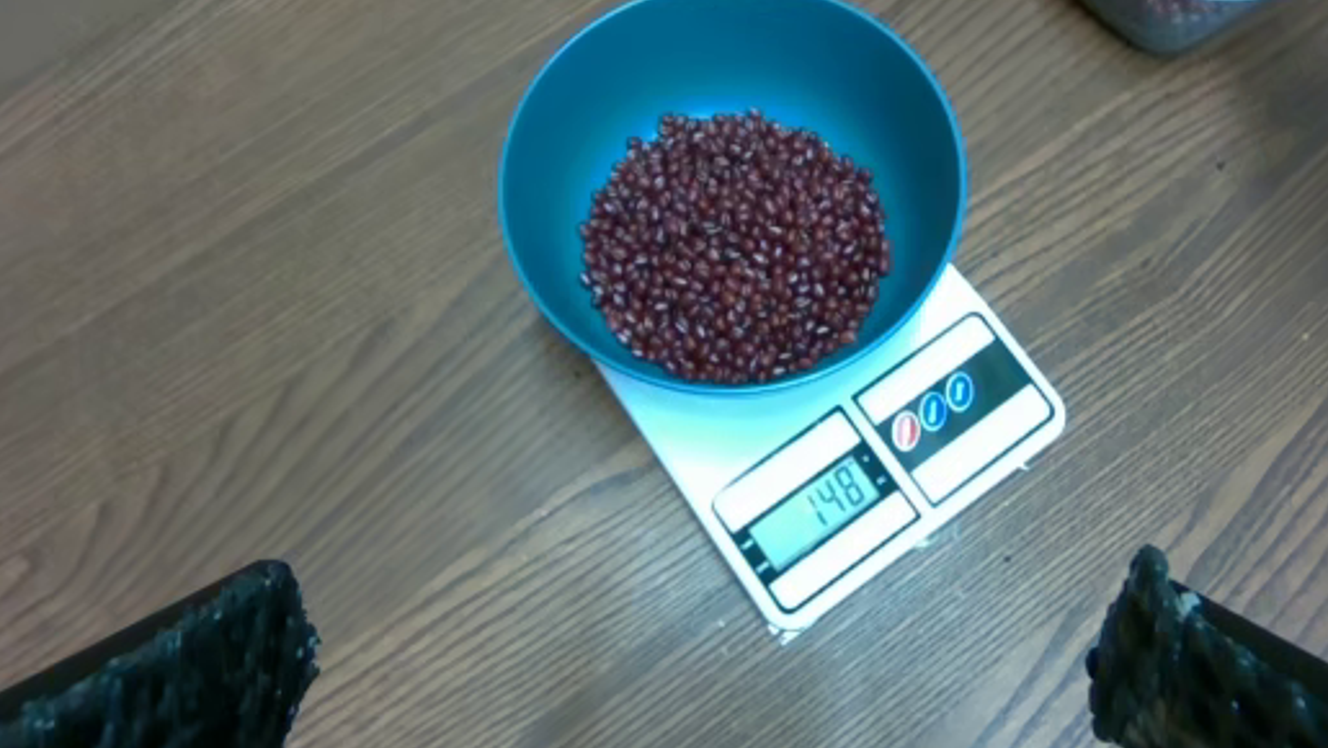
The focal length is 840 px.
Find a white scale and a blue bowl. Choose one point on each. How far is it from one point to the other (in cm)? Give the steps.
White scale: pixel (826, 468), depth ≈ 34.3 cm
Blue bowl: pixel (723, 45), depth ≈ 35.1 cm
Difference in the image plane ≈ 18.1 cm
Depth difference = 35.1 - 34.3 = 0.8 cm
Distance = √(difference in the image plane² + depth difference²) = √(18.1² + 0.8²) = 18.1 cm
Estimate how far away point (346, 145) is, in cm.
43.5
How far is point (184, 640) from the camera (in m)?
0.074
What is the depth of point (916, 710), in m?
0.326
